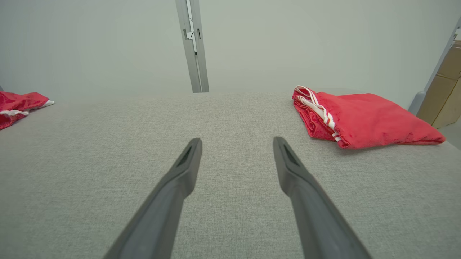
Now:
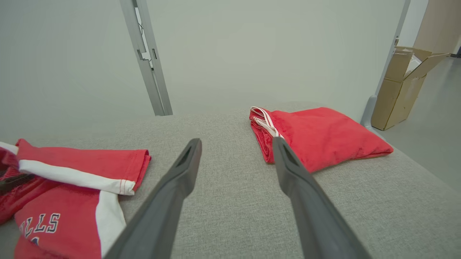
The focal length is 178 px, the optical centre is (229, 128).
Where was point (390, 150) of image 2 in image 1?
[442, 139]
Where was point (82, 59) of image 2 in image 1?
[132, 36]
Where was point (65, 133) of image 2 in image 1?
[121, 99]
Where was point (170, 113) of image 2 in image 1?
[207, 91]
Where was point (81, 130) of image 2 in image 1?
[135, 97]
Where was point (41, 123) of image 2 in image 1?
[93, 93]
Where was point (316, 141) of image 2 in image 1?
[364, 122]
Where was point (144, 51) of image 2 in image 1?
[189, 31]
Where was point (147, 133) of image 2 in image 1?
[194, 104]
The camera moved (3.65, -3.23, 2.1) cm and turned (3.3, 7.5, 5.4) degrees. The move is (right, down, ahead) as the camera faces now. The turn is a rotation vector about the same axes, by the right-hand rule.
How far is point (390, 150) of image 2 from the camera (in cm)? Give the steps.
Match in image 1: (442, 139)
Lens distortion: too large to triangulate
Depth by eye ≈ 28.2 cm
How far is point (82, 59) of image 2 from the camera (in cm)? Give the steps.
Match in image 1: (132, 36)
Lens distortion: too large to triangulate
Depth by eye ≈ 62.7 cm
